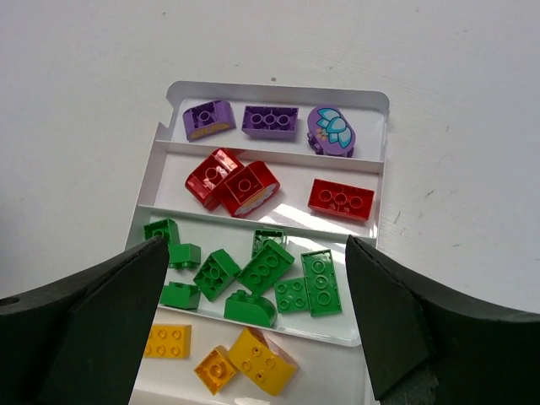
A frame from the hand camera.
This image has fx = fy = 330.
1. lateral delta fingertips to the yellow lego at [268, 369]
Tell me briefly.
Should be 0.5 cm to the right.
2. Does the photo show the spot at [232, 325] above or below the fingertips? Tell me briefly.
The spot at [232, 325] appears below the fingertips in the photo.
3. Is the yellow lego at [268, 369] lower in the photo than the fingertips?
Yes.
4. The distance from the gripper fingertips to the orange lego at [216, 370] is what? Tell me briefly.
24.4 cm from the fingertips.
